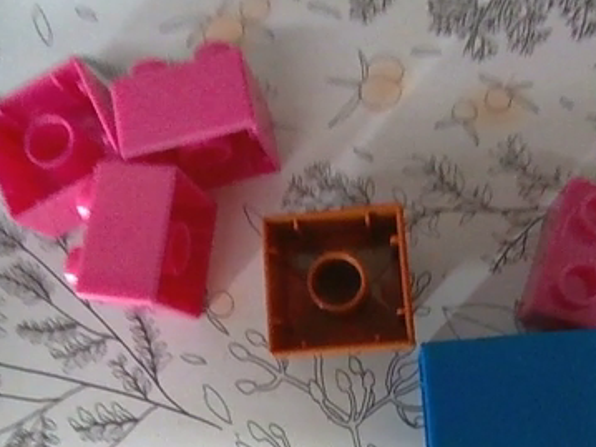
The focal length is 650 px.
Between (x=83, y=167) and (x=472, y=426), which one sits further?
(x=83, y=167)

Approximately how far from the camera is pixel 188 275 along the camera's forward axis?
0.518ft

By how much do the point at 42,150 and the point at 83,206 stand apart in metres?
0.02

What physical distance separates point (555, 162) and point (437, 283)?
43mm

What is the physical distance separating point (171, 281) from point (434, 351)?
61mm

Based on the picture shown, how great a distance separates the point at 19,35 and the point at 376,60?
106 millimetres

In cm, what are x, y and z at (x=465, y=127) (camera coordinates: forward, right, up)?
(17.0, 4.3, 2.5)

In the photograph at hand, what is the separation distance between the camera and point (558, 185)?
16.2cm

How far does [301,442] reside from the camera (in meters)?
0.16

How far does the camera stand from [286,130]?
0.584 feet

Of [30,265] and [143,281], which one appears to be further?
[30,265]

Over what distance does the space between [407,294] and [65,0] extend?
137 millimetres

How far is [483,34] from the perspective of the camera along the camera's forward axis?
0.18 metres

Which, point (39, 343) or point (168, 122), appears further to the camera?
point (39, 343)

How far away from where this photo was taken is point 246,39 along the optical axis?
0.612 ft

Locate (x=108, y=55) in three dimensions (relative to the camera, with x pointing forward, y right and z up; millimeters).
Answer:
(193, -54, 48)

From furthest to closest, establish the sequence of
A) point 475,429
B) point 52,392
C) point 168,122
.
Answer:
point 52,392, point 168,122, point 475,429

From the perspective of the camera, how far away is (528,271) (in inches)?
6.23

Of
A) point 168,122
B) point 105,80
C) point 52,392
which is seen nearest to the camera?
point 168,122

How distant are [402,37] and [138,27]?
7.5cm

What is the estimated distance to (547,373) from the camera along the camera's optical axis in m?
0.12

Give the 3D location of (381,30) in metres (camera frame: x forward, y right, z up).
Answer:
(0.181, 0.023, 0.052)

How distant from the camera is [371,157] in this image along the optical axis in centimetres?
17.2
